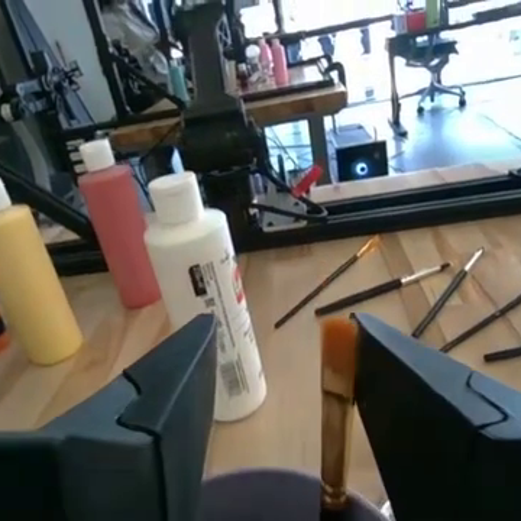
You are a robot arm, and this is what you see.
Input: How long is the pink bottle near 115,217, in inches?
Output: It's 6.5 inches long.
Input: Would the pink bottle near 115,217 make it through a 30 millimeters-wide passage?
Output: No
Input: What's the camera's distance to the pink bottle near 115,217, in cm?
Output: Maybe 43.4 centimeters.
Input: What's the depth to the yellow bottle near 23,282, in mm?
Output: The yellow bottle near 23,282 sits about 379 millimeters away.
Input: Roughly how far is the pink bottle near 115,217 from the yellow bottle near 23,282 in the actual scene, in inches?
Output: My estimate is 3.9 inches.
